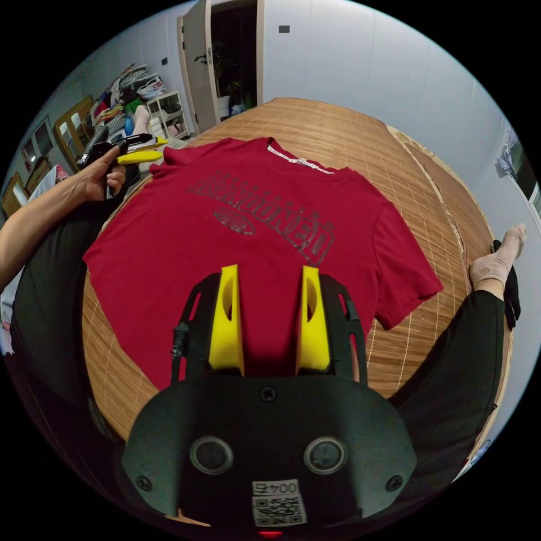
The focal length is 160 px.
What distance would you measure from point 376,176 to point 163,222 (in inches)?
15.73

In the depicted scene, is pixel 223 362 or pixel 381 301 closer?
pixel 223 362

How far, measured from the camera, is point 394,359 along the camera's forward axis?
129 millimetres

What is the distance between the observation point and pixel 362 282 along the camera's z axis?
0.499 ft

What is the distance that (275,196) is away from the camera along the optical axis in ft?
0.658

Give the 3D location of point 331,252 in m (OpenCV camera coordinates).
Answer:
(0.066, -0.024, 0.168)

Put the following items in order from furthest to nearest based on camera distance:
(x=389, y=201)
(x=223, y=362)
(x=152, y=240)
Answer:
(x=389, y=201) → (x=152, y=240) → (x=223, y=362)

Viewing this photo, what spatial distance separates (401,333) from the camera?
0.455ft

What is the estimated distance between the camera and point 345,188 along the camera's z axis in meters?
0.211

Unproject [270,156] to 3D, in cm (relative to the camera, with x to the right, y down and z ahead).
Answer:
(-0.2, -21.7, 24.4)

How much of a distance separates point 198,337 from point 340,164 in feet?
1.187

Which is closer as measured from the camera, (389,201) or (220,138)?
(389,201)

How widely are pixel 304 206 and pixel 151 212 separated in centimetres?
22.7

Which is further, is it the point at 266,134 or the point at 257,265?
the point at 266,134

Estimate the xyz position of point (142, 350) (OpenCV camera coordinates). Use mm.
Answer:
(-138, 81, 121)

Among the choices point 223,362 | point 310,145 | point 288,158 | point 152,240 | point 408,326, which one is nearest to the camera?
point 223,362

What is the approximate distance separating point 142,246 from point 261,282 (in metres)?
0.169

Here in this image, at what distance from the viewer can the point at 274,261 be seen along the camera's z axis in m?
0.163

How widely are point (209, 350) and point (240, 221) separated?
15.5cm

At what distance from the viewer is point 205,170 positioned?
220 millimetres

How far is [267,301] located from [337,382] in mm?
105

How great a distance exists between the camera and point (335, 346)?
66 millimetres

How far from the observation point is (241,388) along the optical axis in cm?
4.6
